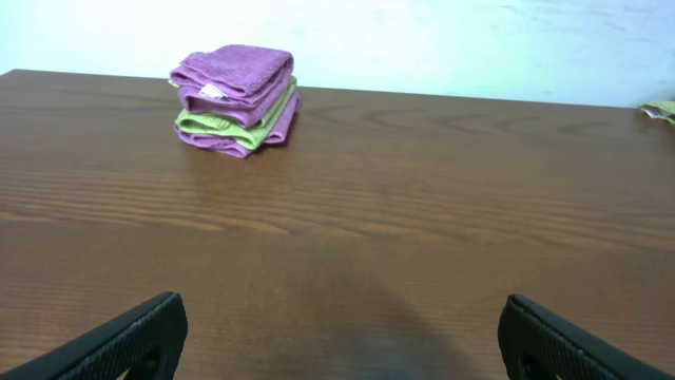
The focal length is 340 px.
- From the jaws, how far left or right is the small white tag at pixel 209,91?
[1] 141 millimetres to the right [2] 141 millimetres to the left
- [2] 141 millimetres to the left
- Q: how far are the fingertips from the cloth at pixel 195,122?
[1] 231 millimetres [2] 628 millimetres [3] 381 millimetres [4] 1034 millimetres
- [3] 381 millimetres
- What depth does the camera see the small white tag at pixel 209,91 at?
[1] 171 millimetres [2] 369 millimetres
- [2] 369 millimetres
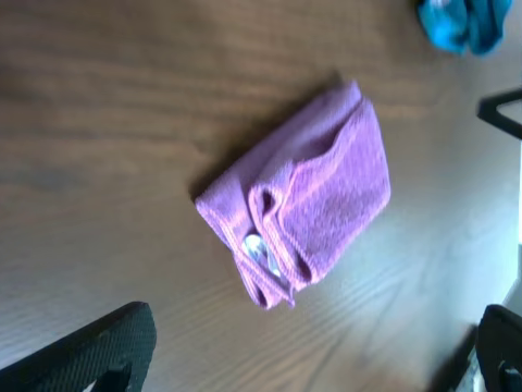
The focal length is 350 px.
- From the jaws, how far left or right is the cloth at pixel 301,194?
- 6 millimetres to the left
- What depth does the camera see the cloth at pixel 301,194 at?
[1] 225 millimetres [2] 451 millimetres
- [1] 225 millimetres
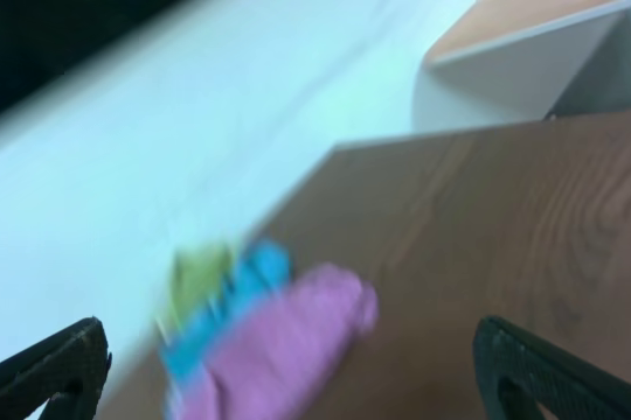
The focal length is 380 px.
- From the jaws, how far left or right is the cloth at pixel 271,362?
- 15 millimetres to the left
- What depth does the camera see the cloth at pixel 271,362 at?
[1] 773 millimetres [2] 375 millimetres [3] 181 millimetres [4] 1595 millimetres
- [2] 375 millimetres
